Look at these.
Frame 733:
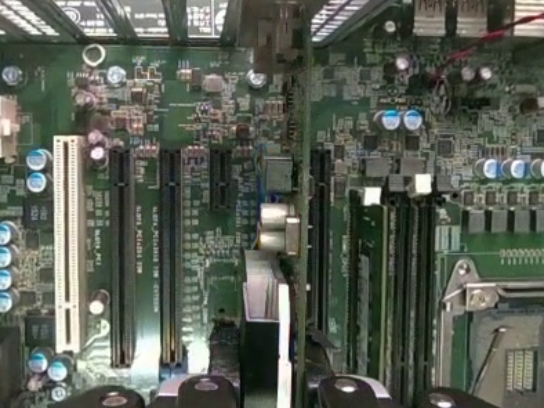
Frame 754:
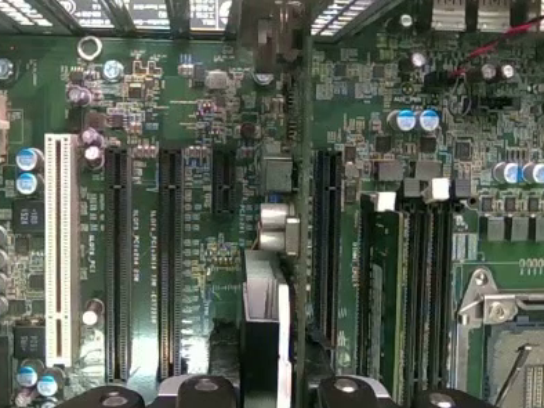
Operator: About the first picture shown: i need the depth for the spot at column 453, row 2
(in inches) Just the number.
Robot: 8.7
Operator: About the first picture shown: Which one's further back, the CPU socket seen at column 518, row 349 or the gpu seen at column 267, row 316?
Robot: CPU socket
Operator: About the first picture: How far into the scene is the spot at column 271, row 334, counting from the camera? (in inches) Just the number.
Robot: 5.0
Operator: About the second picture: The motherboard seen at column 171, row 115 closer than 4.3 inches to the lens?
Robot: no
